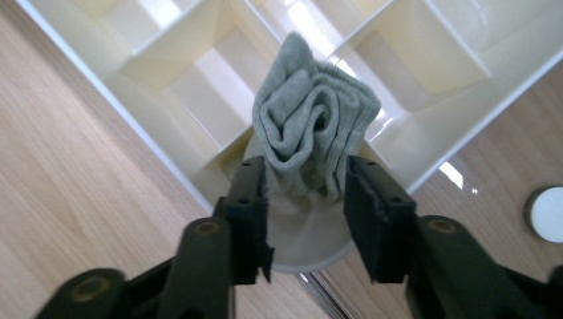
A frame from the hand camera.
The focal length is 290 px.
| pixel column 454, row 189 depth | 7.2 in. |
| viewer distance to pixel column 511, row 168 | 7.2 in. |
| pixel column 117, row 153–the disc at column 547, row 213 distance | 10.7 in. |
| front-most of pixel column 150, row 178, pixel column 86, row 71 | Pixel column 86, row 71. |
